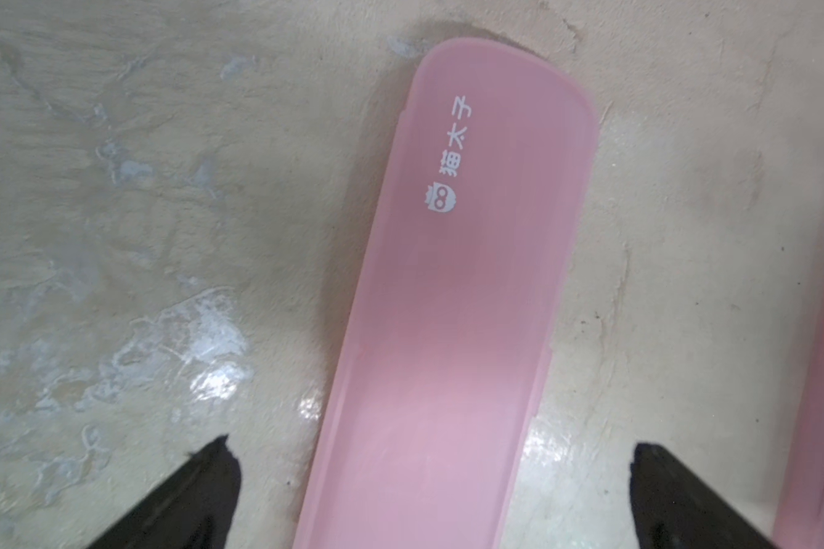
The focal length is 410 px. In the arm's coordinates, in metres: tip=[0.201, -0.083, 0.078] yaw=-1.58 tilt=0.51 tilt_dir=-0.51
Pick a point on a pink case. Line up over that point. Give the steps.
Pink case: pixel (442, 361)
Going straight down, the gripper lands at: (406, 384)
Error right in the picture ~ 0.013 m
Error up in the picture ~ 0.006 m
Picture right, in the arm's axes = (cos(yaw), sin(yaw)) = (cos(-1.58), sin(-1.58)) = (-0.009, -1.000)
Picture up, in the arm's axes = (-sin(yaw), cos(yaw)) = (1.000, -0.009)
Move = error right * picture right + error up * picture up = 0.013 * (-0.009, -1.000) + 0.006 * (1.000, -0.009) = (0.006, -0.013) m
Goal = tip + move = (0.201, -0.083) + (0.006, -0.013) = (0.207, -0.096) m
Distance to move = sqrt(0.006**2 + (-0.013)**2) = 0.014 m
Lined up before the move (within 0.02 m)? 0.014 < 0.02, so yes
